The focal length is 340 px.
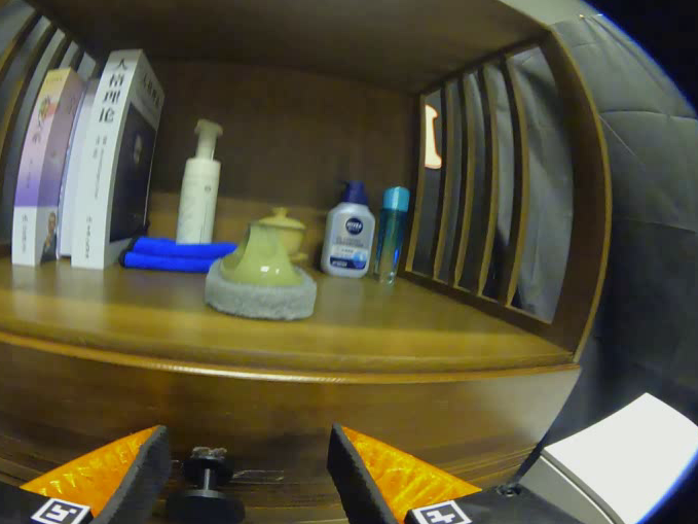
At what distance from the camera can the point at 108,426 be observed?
108 millimetres

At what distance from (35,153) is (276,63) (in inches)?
15.33

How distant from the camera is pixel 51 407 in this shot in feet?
0.32

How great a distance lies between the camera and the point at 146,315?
15.6 centimetres

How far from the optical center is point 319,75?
0.48 meters

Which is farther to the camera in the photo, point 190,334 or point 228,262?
point 228,262

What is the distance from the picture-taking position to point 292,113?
472 mm

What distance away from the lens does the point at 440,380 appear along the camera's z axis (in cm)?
16.1

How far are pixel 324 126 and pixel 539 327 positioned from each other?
16.81 inches

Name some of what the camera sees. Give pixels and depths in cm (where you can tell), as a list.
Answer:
- dark round drawer knob [206,496]
- folded blue cloth [178,250]: 29.2 cm
- small lidded pot [284,224]: 39.0 cm
- tall white pump bottle [199,184]: 34.7 cm
- closed drawer [252,420]: 13.0 cm
- slim teal bottle [391,231]: 44.8 cm

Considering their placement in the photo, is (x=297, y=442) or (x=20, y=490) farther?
(x=297, y=442)

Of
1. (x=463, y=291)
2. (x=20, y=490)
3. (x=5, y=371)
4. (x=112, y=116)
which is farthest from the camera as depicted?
(x=463, y=291)

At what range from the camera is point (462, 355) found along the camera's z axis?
0.606ft

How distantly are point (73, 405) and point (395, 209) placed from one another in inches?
16.39

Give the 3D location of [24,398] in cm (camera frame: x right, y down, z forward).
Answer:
(-15.3, 7.3, 9.2)

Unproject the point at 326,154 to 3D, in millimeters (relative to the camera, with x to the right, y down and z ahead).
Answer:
(-26, -188, 495)

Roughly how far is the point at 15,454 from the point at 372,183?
558 mm

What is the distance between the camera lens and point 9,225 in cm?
21.6
